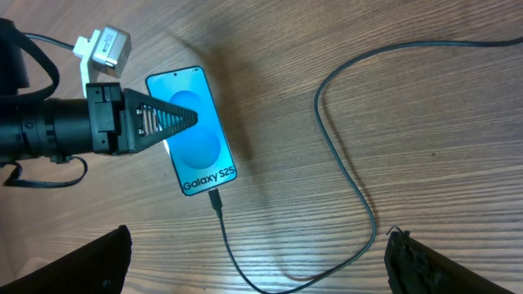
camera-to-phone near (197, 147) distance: 0.314 m
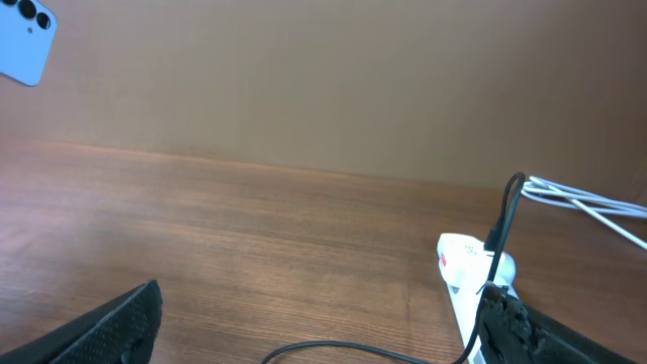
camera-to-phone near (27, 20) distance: 0.265 m
